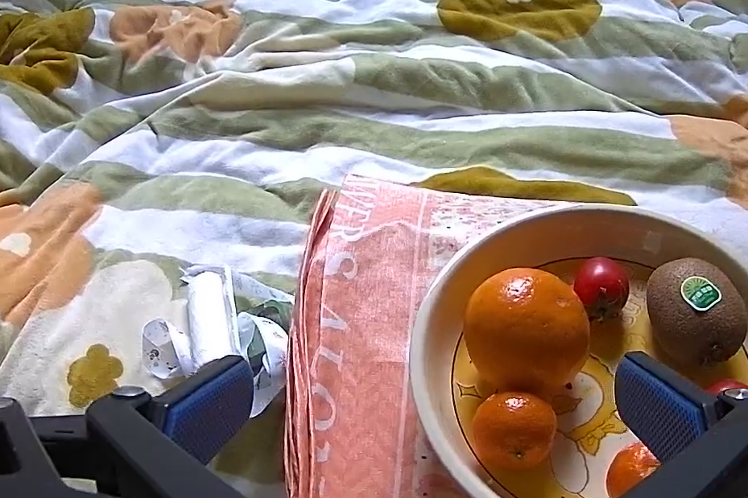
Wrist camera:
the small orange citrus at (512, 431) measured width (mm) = 36
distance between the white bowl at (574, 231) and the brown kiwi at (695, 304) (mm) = 87
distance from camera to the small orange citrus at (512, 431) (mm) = 241
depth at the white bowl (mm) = 340
